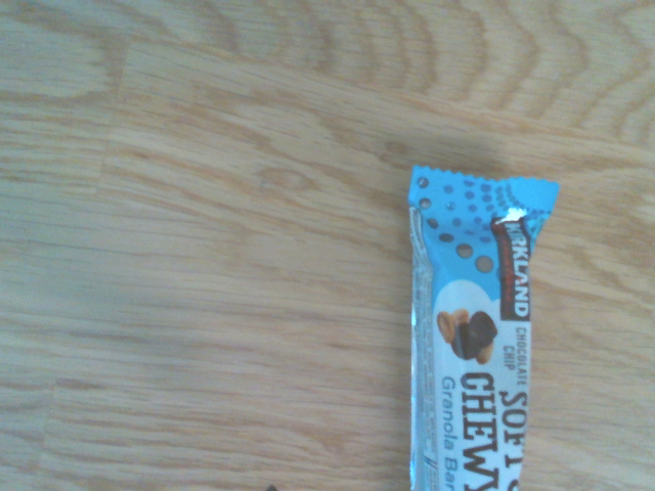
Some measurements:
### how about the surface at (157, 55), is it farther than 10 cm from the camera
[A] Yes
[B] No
A

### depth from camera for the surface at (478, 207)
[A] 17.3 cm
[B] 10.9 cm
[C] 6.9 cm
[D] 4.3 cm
A

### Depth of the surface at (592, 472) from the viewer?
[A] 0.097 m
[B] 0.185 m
B

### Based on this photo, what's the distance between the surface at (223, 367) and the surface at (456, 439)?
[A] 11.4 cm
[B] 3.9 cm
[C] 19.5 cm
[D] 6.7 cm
D

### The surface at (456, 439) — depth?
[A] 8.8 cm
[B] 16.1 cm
B

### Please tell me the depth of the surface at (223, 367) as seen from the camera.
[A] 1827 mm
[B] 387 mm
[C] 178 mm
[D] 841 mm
C

